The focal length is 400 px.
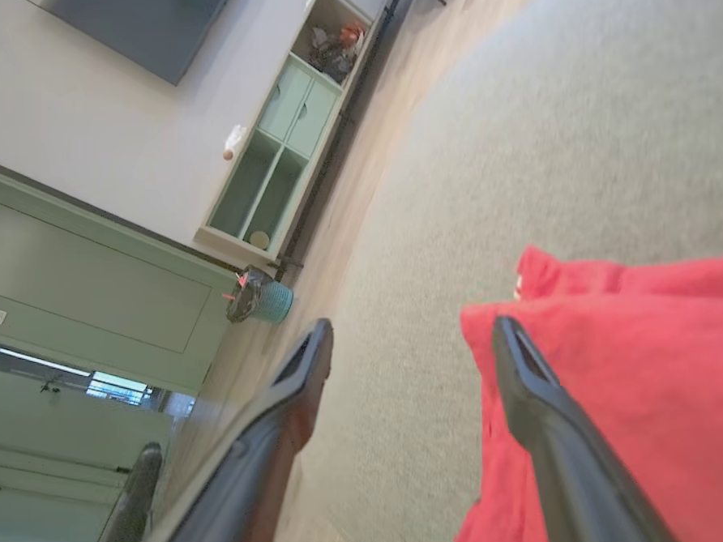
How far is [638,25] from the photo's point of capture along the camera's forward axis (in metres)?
0.22

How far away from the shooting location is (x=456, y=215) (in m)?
0.28

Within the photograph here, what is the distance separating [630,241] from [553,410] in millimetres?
124

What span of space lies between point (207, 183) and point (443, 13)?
1.49m

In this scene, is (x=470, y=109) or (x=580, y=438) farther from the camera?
(x=470, y=109)

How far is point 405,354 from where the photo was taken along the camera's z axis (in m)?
0.27

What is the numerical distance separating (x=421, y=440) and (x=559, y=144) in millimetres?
191

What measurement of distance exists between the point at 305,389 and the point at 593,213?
0.17m

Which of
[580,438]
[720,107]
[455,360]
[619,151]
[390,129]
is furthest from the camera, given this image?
[390,129]

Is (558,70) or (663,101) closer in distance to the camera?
(663,101)

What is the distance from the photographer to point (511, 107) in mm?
291

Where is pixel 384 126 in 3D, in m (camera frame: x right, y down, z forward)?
(0.100, -0.613, 1.700)

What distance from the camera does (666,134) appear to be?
0.17 metres

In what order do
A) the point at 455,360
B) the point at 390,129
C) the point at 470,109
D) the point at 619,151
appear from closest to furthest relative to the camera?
the point at 619,151 < the point at 455,360 < the point at 470,109 < the point at 390,129

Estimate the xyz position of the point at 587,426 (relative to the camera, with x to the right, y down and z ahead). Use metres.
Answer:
(0.041, 0.028, 0.070)

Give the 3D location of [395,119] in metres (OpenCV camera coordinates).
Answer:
(0.140, -0.625, 1.645)

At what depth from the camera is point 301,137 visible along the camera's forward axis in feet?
7.22

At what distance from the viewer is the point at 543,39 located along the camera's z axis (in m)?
0.30

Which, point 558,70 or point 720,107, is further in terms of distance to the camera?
point 558,70

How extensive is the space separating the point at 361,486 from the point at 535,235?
0.655 ft

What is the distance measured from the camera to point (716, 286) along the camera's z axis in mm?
116

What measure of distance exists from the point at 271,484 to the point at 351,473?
0.781ft

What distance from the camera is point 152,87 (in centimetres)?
217.4
